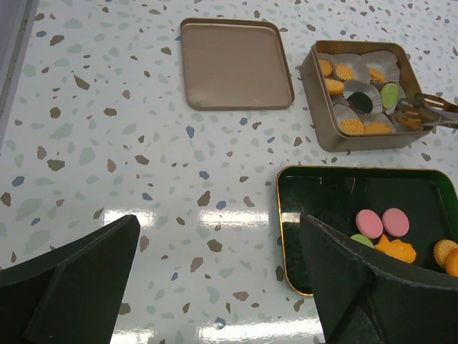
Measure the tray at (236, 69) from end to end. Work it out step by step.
Actual size ≈ 18.8 cm
Opposite edges: (182, 64), (286, 63)
Apparent size = √((286 - 182)² + (64 - 63)²) = 104 px
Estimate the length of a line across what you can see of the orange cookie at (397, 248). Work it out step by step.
Actual size ≈ 5.6 cm
Opposite edges: (379, 241), (415, 256)
Apparent size = √((415 - 379)² + (256 - 241)²) = 39 px
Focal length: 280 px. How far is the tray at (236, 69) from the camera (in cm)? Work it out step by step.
Depth = focal length · actual size / apparent size = 280 · 18.8 / 104 = 50.6 cm
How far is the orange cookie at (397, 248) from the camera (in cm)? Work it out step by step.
Depth = focal length · actual size / apparent size = 280 · 5.6 / 39 = 40.2 cm
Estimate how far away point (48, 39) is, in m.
0.439
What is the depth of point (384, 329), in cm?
6.8
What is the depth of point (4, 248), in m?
0.334
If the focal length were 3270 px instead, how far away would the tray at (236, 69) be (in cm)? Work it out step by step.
Depth = focal length · actual size / apparent size = 3270 · 18.8 / 104 = 591.1 cm
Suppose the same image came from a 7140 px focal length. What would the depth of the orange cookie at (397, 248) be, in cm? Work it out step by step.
Depth = focal length · actual size / apparent size = 7140 · 5.6 / 39 = 1025.2 cm
